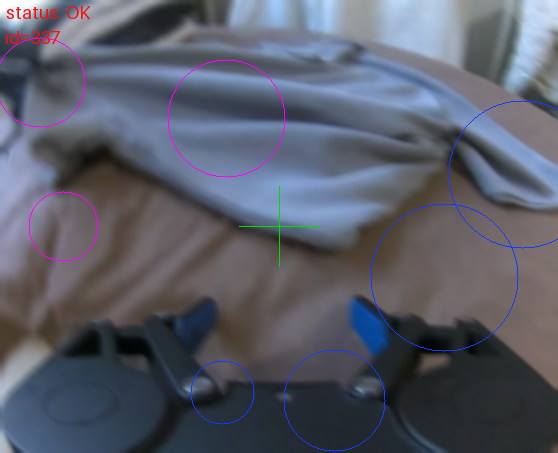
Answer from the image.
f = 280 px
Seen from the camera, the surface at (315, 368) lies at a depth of 144 mm.
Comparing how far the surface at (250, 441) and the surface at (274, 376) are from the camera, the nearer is the surface at (250, 441).
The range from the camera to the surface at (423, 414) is 42 mm.
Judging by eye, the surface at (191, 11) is 531 mm from the camera.
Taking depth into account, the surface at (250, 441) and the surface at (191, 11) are 787 mm apart.
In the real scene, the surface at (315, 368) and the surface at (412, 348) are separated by 90 mm, point to point.
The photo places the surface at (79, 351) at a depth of 67 mm.
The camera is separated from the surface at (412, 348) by 69 mm.
